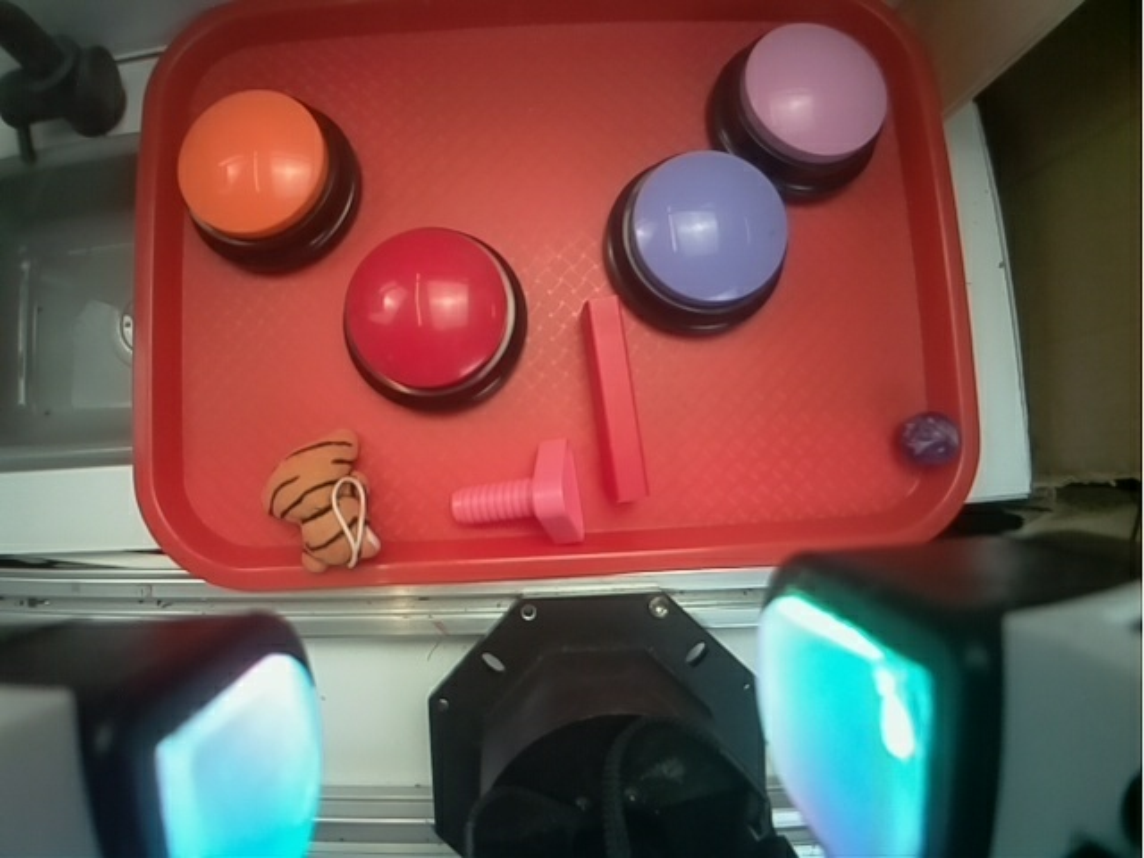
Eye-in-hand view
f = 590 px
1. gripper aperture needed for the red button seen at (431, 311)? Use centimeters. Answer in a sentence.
The real-world width of the red button seen at (431, 311) is close to 8.1 centimeters.
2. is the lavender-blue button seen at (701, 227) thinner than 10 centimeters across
yes
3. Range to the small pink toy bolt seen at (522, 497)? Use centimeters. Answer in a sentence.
The distance between the lens and the small pink toy bolt seen at (522, 497) is 26.8 centimeters.
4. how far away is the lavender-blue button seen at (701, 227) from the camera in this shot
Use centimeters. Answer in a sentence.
From the viewpoint of this photo, the lavender-blue button seen at (701, 227) is 26.4 centimeters away.
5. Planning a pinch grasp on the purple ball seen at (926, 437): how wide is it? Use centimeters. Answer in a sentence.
The purple ball seen at (926, 437) measures 3.1 centimeters across.
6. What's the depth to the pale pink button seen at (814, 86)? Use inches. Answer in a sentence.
In camera coordinates, the pale pink button seen at (814, 86) has a depth of 10.5 inches.
